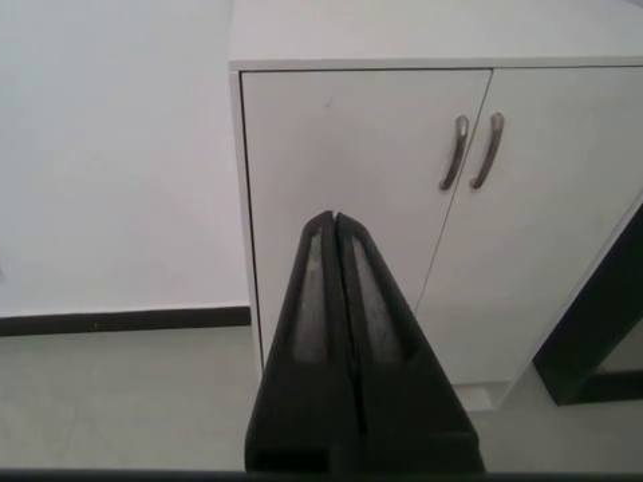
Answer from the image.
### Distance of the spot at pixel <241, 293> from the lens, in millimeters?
1025 millimeters

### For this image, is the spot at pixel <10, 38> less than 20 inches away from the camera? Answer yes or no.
no

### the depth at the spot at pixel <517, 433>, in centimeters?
97.8 centimeters

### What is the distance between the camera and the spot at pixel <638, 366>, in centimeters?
97.2 centimeters

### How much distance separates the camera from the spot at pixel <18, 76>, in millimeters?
634 millimeters

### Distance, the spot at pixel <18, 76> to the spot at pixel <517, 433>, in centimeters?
115.6 centimeters

